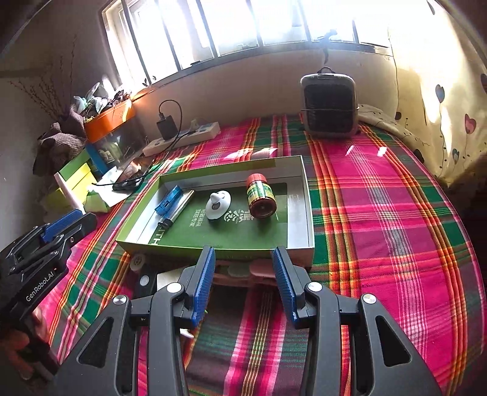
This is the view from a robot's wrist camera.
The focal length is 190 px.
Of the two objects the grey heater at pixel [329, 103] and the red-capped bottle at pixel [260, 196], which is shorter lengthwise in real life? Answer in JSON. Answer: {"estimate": "red-capped bottle"}
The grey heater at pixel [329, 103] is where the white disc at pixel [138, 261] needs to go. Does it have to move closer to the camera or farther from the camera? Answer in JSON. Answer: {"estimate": "farther"}
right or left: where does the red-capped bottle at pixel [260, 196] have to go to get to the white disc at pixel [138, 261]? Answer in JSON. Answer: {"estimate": "left"}
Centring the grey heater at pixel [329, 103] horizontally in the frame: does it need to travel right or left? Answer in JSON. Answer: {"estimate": "left"}
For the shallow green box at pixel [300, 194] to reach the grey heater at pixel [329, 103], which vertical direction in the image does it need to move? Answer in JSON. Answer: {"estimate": "up"}
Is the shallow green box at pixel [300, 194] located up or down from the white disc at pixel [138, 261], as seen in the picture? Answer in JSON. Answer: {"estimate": "up"}
